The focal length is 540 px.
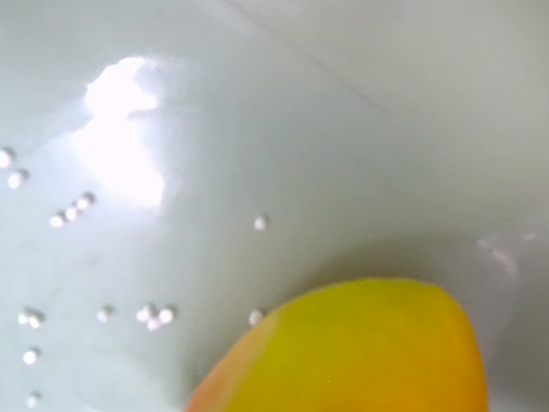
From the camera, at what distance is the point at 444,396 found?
7.6cm

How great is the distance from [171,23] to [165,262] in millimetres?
38

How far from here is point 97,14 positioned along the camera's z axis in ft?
0.239

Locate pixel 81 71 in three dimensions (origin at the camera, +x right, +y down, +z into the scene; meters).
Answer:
(-0.027, -0.018, 0.077)

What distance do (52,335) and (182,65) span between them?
0.176 feet

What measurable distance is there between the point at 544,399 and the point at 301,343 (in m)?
0.056

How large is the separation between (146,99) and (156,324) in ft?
0.126

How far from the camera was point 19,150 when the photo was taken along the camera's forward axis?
0.273 feet

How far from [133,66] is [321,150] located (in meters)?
0.029

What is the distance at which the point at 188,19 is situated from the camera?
7.2cm

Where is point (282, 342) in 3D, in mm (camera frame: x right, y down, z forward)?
(2, 17, 78)

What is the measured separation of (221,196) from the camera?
0.087 m

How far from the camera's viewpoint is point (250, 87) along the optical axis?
7.7 cm

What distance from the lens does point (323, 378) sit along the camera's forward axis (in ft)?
0.245

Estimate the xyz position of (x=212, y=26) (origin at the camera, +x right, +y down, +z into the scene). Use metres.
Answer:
(-0.008, -0.023, 0.073)

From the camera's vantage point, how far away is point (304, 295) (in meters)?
0.087

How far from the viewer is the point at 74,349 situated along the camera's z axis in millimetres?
103
